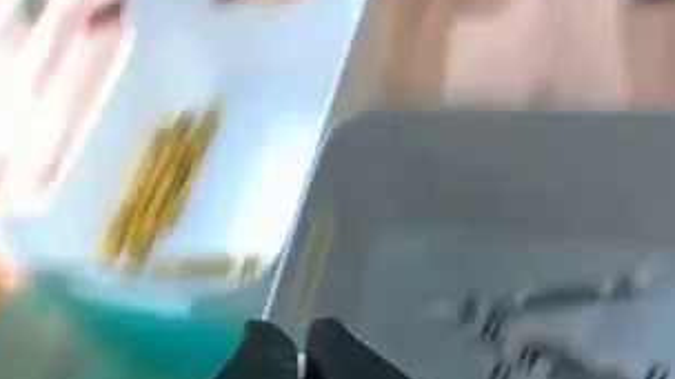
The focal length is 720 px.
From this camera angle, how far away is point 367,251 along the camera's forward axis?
0.327m

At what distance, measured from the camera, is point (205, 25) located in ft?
1.344

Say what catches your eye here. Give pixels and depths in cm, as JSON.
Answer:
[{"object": "grey bin", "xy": [582, 191], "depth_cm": 30.6}]

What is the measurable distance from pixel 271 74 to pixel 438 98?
0.315 ft

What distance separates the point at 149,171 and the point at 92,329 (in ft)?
0.372

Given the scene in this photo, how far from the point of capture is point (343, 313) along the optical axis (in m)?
0.305

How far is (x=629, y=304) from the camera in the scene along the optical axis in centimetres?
30.8

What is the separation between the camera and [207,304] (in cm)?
26.6

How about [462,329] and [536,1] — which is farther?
[536,1]

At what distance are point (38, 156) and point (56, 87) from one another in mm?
64

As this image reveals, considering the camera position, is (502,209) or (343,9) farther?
(343,9)

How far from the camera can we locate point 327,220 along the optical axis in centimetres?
27.8

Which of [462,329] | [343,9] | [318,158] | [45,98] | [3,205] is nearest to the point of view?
[318,158]

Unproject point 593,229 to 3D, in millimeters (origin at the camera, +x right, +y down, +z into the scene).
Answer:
(106, 17, 319)

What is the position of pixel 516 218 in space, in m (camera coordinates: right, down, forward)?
(0.076, 0.013, 0.327)

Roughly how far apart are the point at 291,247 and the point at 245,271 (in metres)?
0.105

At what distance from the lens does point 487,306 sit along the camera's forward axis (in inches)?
12.56

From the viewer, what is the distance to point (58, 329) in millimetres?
310
